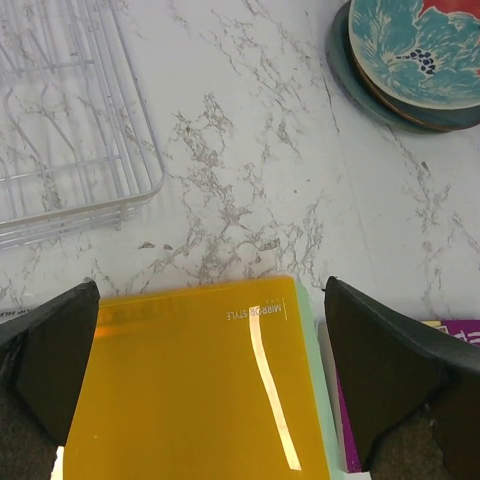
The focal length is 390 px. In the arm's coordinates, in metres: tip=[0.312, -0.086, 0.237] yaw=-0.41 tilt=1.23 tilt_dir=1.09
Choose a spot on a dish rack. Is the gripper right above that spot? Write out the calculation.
Dish rack: at (23, 139)
Going straight down, the gripper lands at: (163, 340)
Gap right in the image ≈ -0.144 m
Gap up in the image ≈ 0.189 m
Image right, in the arm's axes = (cos(yaw), sin(yaw)) = (cos(-0.41), sin(-0.41)) = (0.917, -0.399)
Image up, in the arm's axes = (-sin(yaw), cos(yaw)) = (0.399, 0.917)
Move = gap right × image right + gap up × image up = -0.144 × (0.917, -0.399) + 0.189 × (0.399, 0.917) = (-0.057, 0.231) m
Goal = tip + move = (0.312, -0.086) + (-0.057, 0.231) = (0.255, 0.145) m
Distance to move = √((-0.057)² + 0.231²) = 0.238 m
Lined up (within 0.02 m)? 0.238 ≥ 0.02, so no
